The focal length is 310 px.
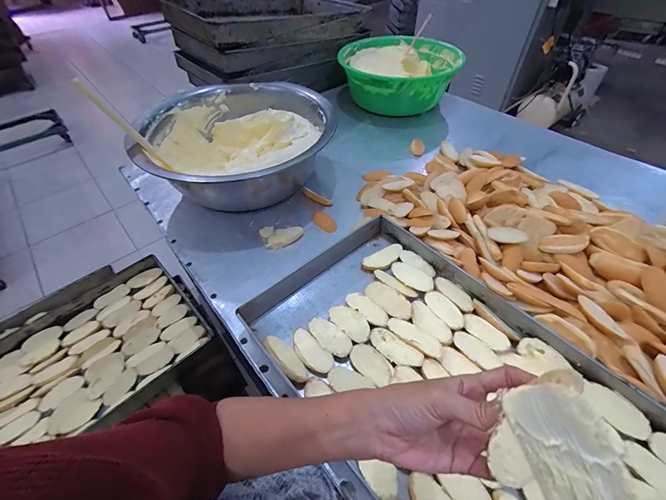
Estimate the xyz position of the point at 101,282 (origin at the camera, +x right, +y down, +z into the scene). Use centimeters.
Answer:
(-66.1, 9.4, 87.8)

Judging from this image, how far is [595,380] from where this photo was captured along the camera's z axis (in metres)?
0.46

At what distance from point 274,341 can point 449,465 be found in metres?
0.33

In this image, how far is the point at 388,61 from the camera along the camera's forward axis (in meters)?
1.04

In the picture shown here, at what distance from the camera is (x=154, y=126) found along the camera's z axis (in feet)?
2.55

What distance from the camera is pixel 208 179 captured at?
0.60 metres

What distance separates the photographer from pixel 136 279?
2.916 feet

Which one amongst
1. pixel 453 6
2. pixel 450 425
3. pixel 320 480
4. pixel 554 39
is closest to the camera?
pixel 450 425

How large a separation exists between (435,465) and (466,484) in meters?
0.20

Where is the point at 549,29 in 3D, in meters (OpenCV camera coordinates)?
(1.140, -1.159, 1.617)

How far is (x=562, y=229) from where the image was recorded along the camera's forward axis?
0.62 meters

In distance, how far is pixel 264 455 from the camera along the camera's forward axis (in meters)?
0.30

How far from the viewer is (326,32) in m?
1.05

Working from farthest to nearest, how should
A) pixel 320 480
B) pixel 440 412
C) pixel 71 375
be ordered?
pixel 71 375 → pixel 320 480 → pixel 440 412

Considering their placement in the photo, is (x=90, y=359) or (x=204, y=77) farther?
(x=204, y=77)

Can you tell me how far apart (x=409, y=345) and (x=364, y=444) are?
0.26m

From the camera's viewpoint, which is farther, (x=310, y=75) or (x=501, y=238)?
(x=310, y=75)

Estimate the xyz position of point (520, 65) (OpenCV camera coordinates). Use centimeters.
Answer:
(105.9, -103.9, 173.4)

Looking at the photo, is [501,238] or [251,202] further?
[251,202]

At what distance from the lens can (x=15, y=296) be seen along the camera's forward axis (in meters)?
1.40

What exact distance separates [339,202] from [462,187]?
0.30m

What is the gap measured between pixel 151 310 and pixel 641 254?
1113 millimetres

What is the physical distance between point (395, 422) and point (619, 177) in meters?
0.96
